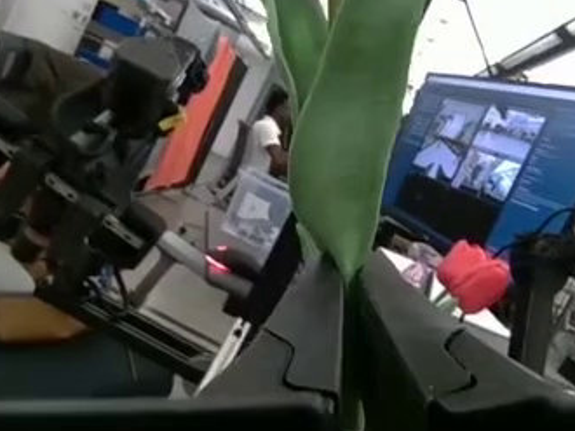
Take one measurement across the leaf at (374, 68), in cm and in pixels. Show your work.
Actual size ≈ 1.5 cm
Endpoints: (324, 57), (406, 76)
Size in pixels = sqrt((406 - 324)^2 + (76 - 57)^2) = 84 px
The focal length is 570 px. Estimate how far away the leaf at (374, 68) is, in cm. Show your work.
Distance from the camera = focal length * actual size / size in pixels = 570 * 1.5 / 84 = 10.2 cm
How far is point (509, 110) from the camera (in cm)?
122.6
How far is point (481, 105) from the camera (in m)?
1.320
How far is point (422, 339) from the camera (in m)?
0.071
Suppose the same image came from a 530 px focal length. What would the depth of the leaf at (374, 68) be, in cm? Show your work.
Distance from the camera = focal length * actual size / size in pixels = 530 * 1.5 / 84 = 9.5 cm
